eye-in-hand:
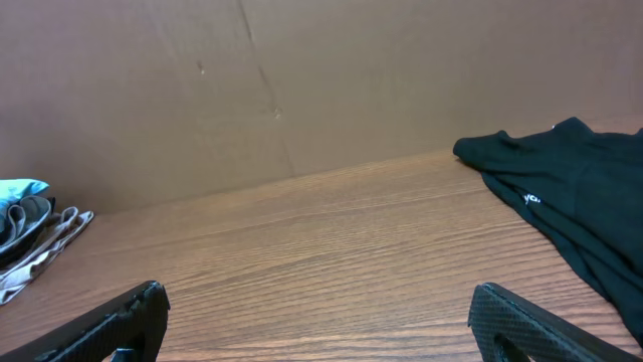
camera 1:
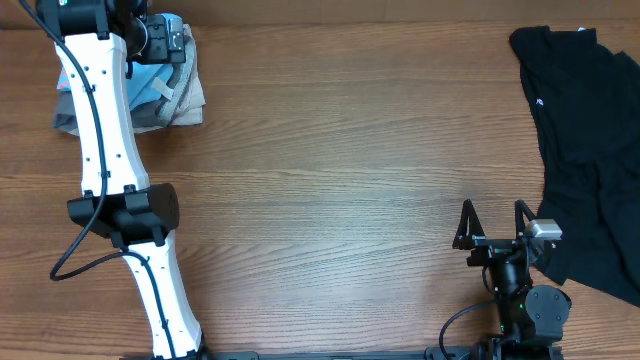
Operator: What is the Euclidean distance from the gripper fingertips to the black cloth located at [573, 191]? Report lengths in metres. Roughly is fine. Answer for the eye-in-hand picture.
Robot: 0.40
